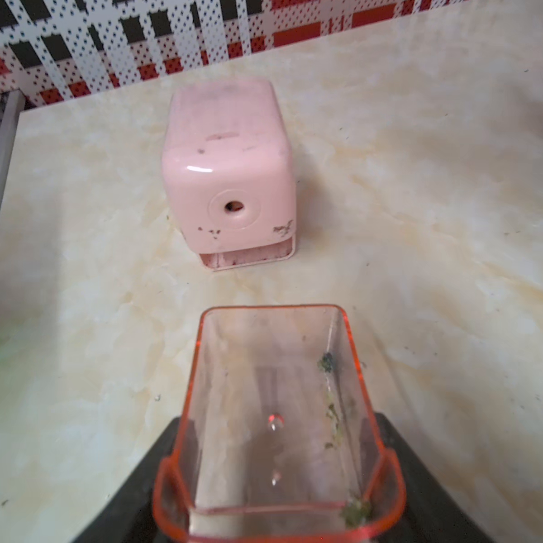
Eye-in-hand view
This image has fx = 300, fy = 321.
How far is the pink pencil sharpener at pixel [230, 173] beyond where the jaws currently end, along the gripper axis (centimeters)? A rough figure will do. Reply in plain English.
Approx. 6 centimetres.
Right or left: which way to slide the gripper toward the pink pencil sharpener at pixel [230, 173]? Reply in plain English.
Left, as far as I can tell.
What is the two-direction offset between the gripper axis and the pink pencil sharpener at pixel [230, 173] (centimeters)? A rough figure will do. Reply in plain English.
Move 2 centimetres to the left and 7 centimetres up.
